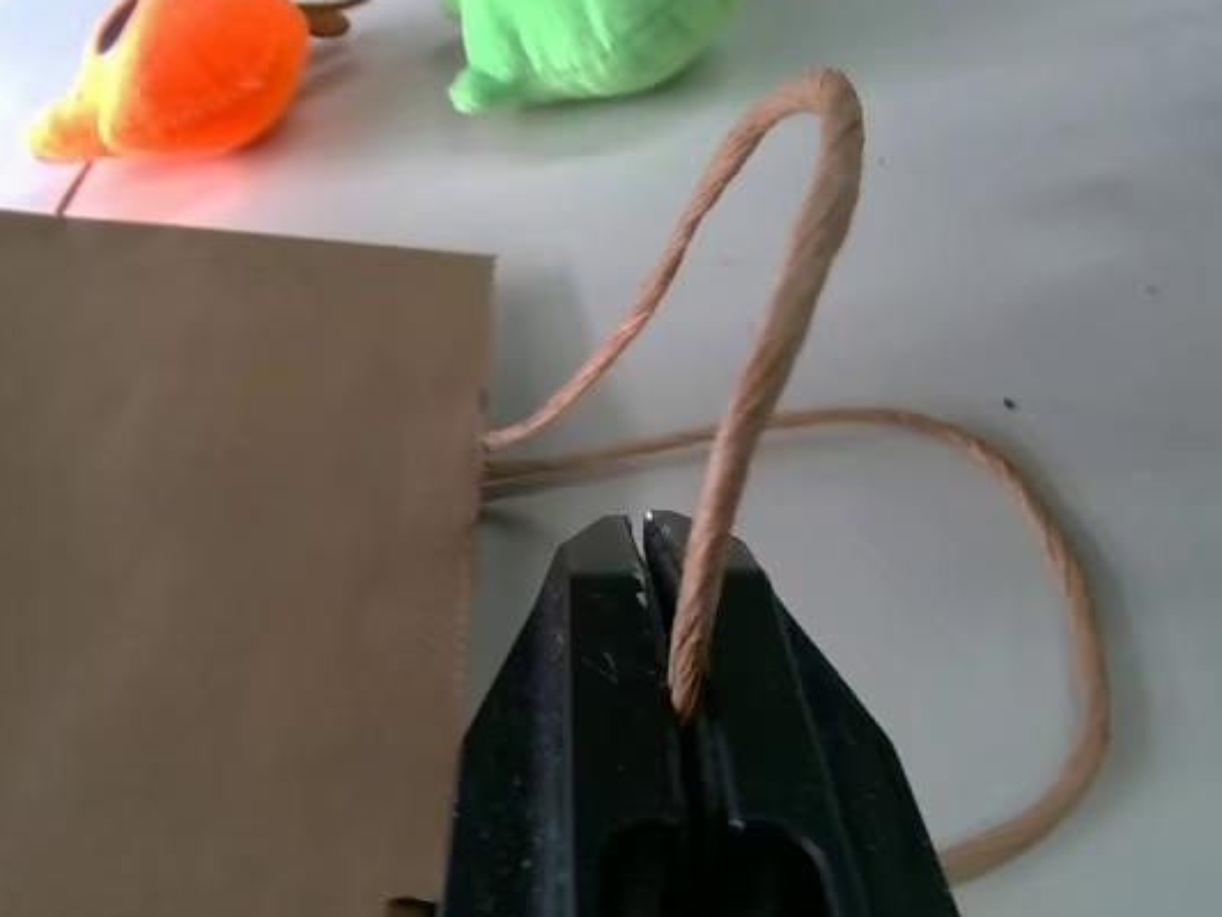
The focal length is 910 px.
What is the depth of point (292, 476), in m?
0.174
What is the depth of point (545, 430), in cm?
17.0
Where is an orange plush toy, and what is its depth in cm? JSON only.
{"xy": [194, 60], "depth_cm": 25.0}
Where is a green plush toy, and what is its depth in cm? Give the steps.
Location: (573, 17)
Edge pixels: (462, 24), (724, 24)
Span in pixels = 724 − 462 = 262 px
True span ≈ 6.9 cm
Distance = focal length × true span / span in pixels = 910 × 6.9 / 262 = 24.0 cm
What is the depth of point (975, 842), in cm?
11.3
